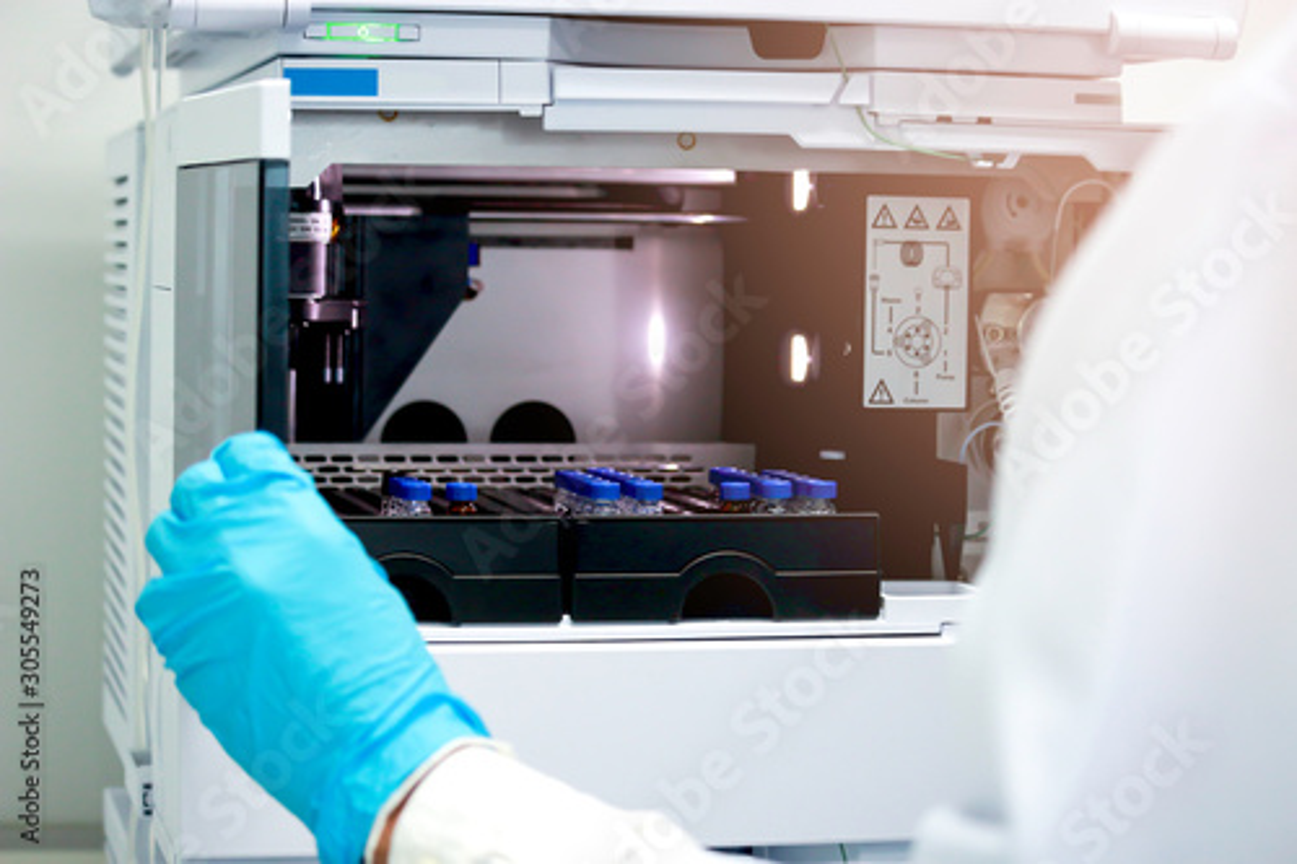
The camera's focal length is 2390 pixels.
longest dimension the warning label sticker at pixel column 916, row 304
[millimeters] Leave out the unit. 62
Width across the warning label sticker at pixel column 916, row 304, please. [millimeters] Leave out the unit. 30
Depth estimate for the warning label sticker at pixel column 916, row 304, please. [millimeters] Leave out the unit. 716
